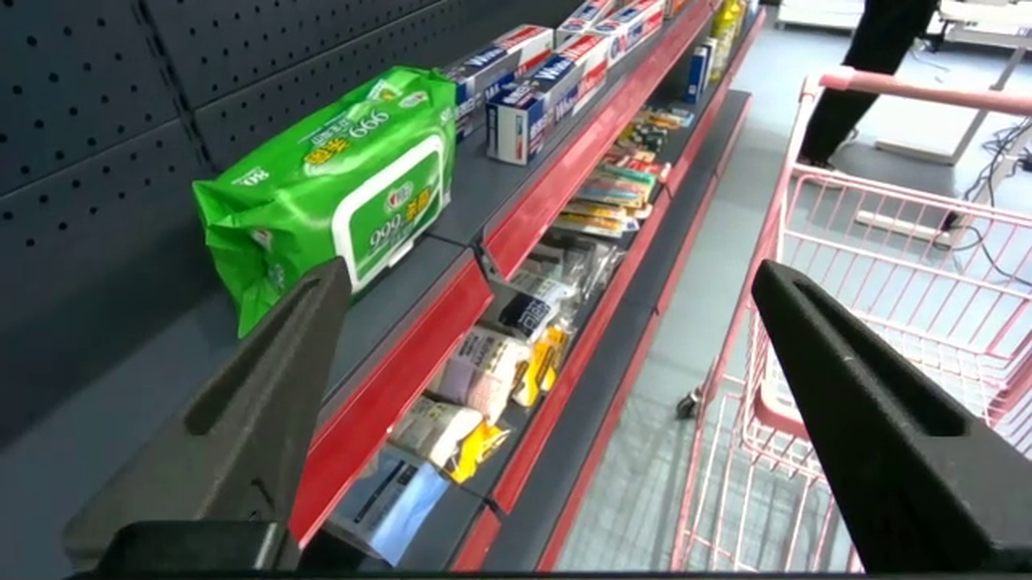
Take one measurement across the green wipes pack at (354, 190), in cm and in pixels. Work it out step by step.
Actual size ≈ 18.7 cm
Edge pixels: (217, 270), (453, 134)
Size in the image = √((453 − 217)² + (270 − 134)²) = 272 px
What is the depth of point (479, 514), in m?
0.69
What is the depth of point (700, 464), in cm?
126.5
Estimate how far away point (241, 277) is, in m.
0.34
